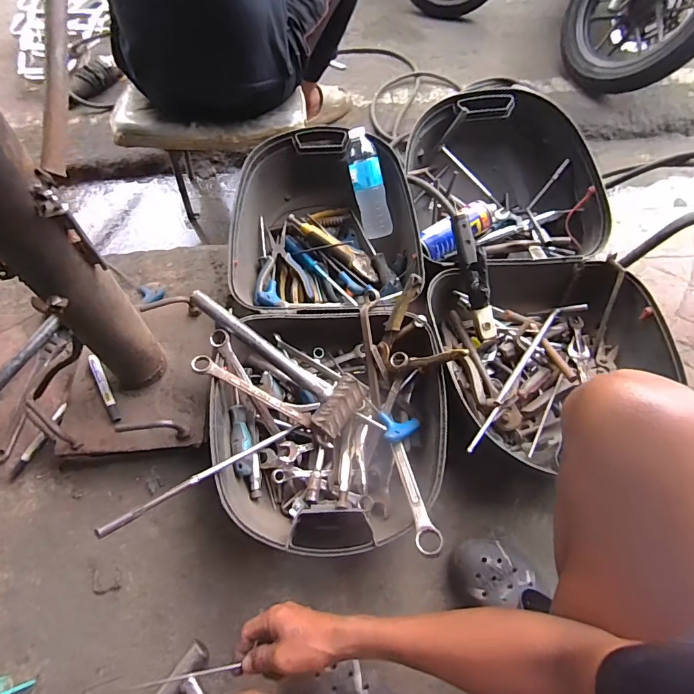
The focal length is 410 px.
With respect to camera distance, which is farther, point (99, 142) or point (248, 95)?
point (99, 142)

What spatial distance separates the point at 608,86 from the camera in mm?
1447

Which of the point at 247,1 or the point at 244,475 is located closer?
the point at 244,475

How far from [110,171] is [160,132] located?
0.545m

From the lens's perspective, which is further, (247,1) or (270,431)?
(247,1)

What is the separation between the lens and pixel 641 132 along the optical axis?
1474 mm

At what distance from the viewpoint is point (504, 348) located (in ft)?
2.554

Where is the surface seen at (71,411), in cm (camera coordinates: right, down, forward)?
(-48.0, 11.2, 70.9)

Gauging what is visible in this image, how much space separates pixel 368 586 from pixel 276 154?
81.5 centimetres

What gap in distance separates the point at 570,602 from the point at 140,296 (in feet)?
3.048

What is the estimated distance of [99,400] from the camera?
70.5 cm

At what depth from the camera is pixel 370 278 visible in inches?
33.32

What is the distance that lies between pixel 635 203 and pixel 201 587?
157.4 cm

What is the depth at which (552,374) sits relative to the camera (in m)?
0.747

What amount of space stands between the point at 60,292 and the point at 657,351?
0.968 metres

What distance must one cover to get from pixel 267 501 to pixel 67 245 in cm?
46.7

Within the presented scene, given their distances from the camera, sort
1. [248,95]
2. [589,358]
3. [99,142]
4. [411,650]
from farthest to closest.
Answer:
[99,142], [248,95], [589,358], [411,650]

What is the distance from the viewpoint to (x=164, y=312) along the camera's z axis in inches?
32.14

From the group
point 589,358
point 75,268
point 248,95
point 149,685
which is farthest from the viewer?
point 248,95

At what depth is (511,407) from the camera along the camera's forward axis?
715 mm

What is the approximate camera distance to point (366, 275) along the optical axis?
0.846m

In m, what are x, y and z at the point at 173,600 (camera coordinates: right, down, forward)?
(-0.261, 0.379, 0.616)

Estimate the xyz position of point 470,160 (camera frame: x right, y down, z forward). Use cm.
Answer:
(30.5, -45.9, 100.4)
